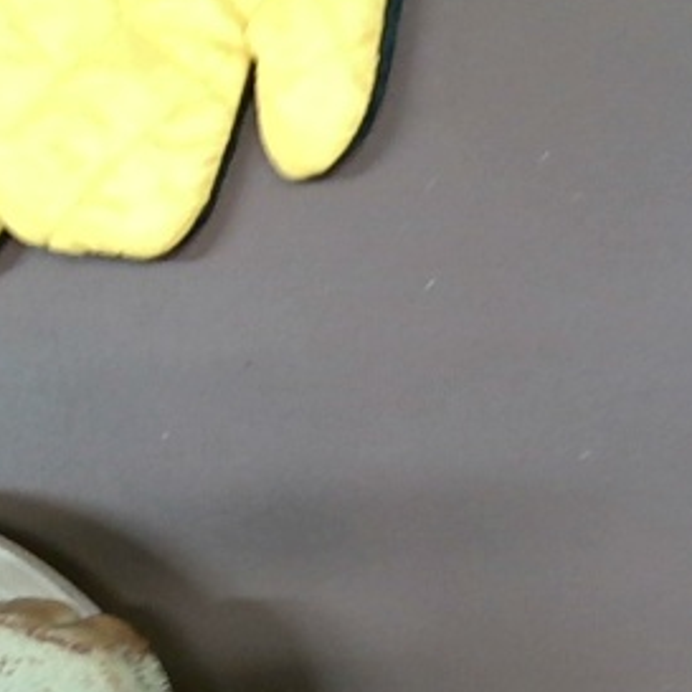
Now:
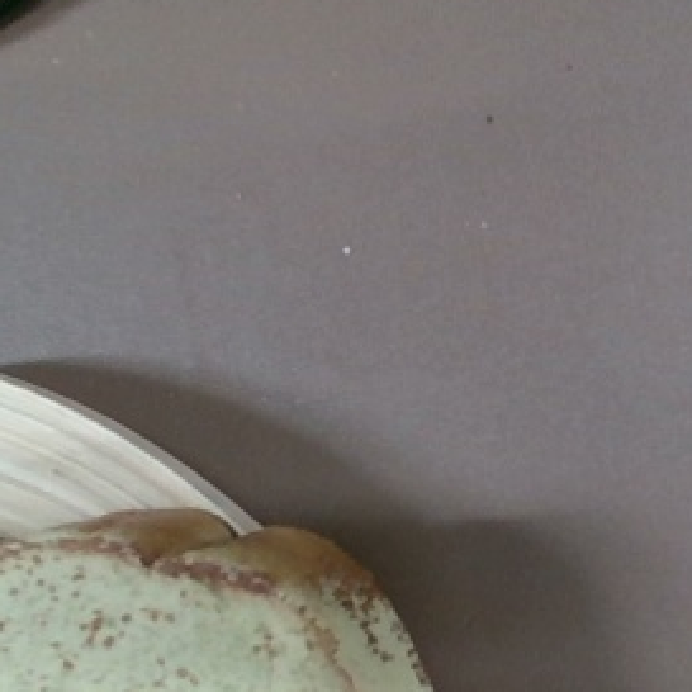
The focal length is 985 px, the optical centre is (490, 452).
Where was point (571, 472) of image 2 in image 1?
[290, 574]
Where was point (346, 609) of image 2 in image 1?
[127, 662]
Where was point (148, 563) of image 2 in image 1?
[29, 633]
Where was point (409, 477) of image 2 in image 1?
[198, 572]
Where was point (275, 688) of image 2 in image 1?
out of view
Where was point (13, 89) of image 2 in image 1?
out of view
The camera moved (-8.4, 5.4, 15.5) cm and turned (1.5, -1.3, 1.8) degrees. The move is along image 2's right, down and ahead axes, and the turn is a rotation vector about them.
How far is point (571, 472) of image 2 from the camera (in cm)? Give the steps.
Match in image 1: (290, 574)
Lens distortion: small
With the camera's turn undone = (290, 574) rotated by (-1.5, 1.3, -1.8) degrees = (317, 606)
Disparity in x = 317 − 571 = -254 px
Pixels from centre = 317 − 490 = -173 px
Depth = (focal length × move right − pixels from centre × move ahead) ÷ disparity = (985 × (-8.4) − (-173) × 15.5) ÷ (-254) = (-8274 − (-2681.5)) ÷ (-254) = -5592.5 ÷ (-254) = 22.0 cm
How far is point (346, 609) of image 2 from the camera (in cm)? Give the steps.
Match in image 1: (127, 662)
Lens distortion: small
With the camera's turn undone = (127, 662) rotated by (-1.5, 1.3, -1.8) degrees = (157, 698)
Disparity in x = 157 − 346 = -189 px
Pixels from centre = 157 − 490 = -333 px
Depth = (focal length × move right − pixels from centre × move ahead) ÷ disparity = (985 × (-8.4) − (-333) × 15.5) ÷ (-189) = (-8274 − (-5161.5)) ÷ (-189) = -3112.5 ÷ (-189) = 16.5 cm
